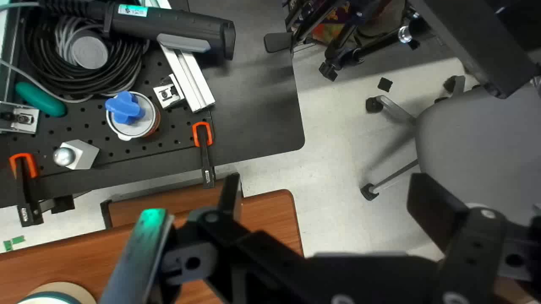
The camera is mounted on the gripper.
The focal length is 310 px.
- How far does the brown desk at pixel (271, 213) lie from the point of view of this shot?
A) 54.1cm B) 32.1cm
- A)
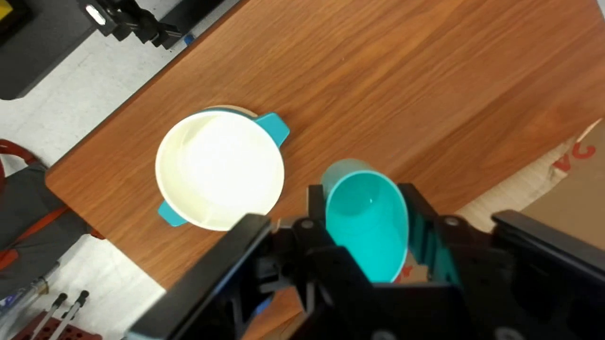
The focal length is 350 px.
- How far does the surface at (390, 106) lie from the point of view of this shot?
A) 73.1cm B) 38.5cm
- B)
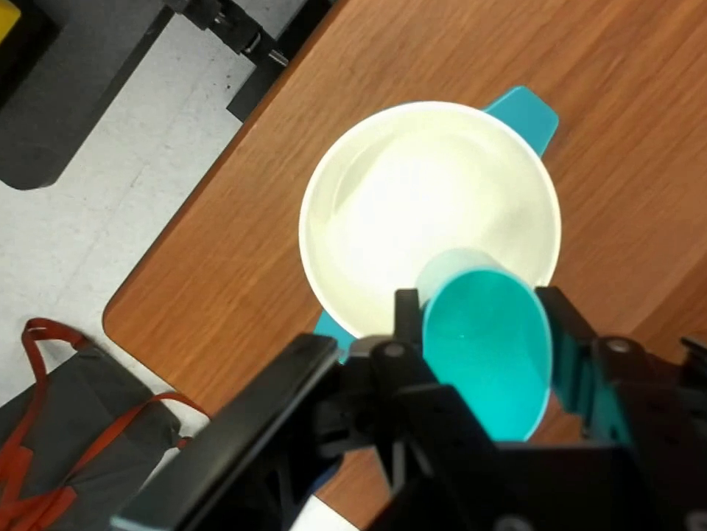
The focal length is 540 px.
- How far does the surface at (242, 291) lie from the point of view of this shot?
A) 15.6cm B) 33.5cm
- B)
